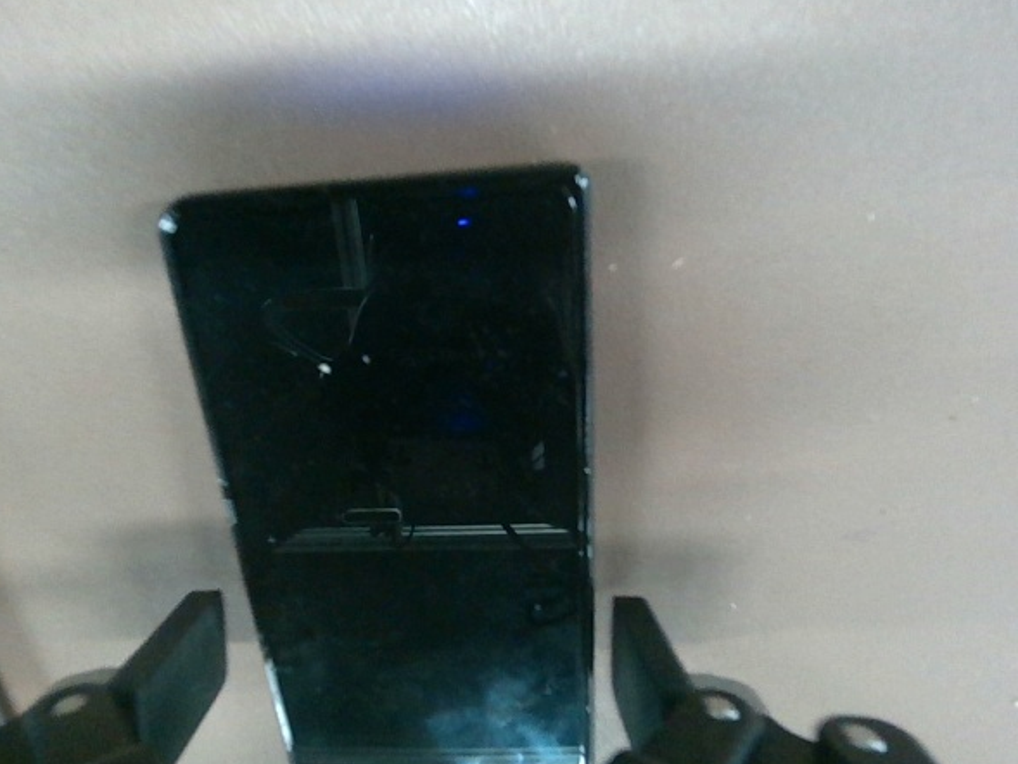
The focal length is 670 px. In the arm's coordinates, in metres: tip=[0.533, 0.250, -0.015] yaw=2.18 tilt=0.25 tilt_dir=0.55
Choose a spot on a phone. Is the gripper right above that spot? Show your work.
Phone: pixel (398, 472)
Spot straight below the gripper: (425, 612)
Error right in the image ≈ -0.002 m
Error up in the image ≈ 0.051 m
Image right, in the arm's axes = (cos(yaw), sin(yaw)) = (cos(2.18), sin(2.18)) = (-0.572, 0.820)
Image up, in the arm's axes = (-sin(yaw), cos(yaw)) = (-0.820, -0.572)
Move = error right · image right + error up · image up = -0.002 · (-0.572, 0.820) + 0.051 · (-0.820, -0.572) = (-0.041, -0.031) m
Goal = tip + move = (0.533, 0.250) + (-0.041, -0.031) = (0.492, 0.219) m
Length of the move = √((-0.041)² + (-0.031)²) = 0.051 m
Lined up (within 0.02 m)? 0.051 ≥ 0.02, so no
